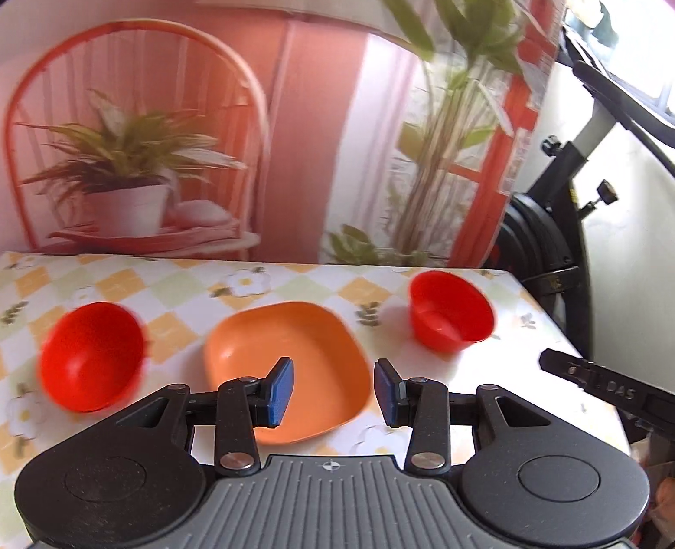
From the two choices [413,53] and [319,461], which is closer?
[319,461]

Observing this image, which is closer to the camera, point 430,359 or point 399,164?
point 430,359

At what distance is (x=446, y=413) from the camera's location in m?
0.08

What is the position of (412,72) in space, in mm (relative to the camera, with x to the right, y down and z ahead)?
(112, -302, 407)

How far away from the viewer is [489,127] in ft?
1.65

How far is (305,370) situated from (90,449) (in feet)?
0.91

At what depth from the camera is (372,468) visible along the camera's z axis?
0.06 metres

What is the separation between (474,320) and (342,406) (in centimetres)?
20.4

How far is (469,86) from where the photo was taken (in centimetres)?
43.9

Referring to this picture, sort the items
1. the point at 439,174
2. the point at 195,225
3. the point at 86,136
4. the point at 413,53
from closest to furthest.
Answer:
the point at 86,136 → the point at 413,53 → the point at 195,225 → the point at 439,174

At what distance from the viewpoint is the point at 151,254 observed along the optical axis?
1.536ft

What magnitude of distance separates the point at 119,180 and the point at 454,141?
0.54 metres

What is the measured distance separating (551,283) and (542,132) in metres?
0.44

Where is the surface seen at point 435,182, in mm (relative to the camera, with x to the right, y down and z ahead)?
(179, -168, 556)

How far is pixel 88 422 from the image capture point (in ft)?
0.70

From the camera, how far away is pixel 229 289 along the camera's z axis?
386 mm

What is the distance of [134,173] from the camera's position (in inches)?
15.16
